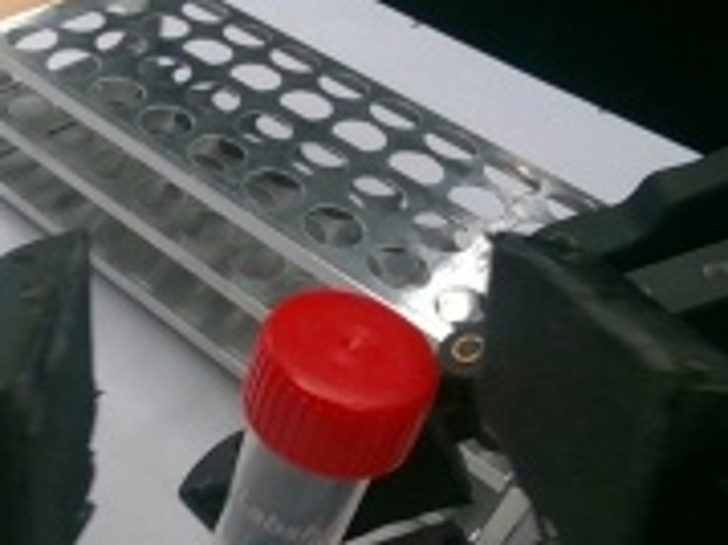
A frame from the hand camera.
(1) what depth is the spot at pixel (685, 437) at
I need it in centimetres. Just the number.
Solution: 7.5
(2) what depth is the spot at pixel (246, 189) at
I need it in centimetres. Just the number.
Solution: 27.3
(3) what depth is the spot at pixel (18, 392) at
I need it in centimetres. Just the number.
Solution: 6.6
